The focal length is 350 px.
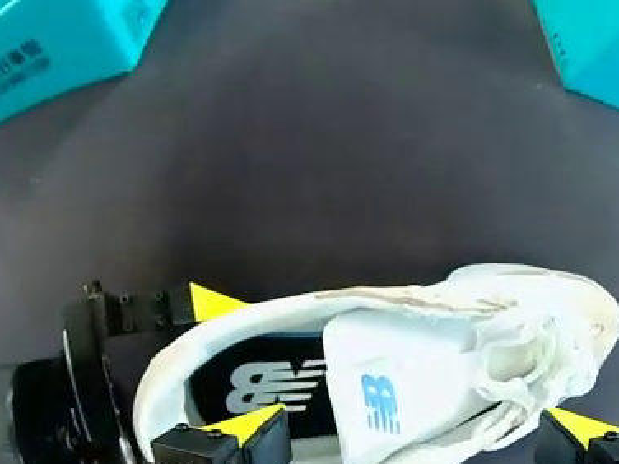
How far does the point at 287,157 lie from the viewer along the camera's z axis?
0.804 feet

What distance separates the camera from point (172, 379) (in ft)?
0.43

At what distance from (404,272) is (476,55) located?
0.710ft

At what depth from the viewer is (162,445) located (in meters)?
0.07

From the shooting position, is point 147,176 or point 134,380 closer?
point 134,380

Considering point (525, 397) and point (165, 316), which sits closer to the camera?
point (525, 397)

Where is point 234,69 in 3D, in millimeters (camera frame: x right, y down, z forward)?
(-70, -134, 265)

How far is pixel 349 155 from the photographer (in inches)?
9.61

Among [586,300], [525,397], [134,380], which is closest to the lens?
[525,397]

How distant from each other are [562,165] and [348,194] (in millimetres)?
190

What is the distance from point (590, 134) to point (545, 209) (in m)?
0.12

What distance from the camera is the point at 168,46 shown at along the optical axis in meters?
0.28

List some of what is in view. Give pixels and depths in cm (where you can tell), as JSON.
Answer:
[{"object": "shoe", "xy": [524, 359]}, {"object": "dark insole", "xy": [269, 384], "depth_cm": 17.1}]

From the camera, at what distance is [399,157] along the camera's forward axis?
0.24 meters

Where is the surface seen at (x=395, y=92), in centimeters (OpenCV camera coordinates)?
(6.1, -11.2, 25.6)

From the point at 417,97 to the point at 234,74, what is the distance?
0.15 m

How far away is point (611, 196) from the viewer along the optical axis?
0.23m

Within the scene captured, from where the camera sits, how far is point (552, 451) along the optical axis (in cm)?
6.9
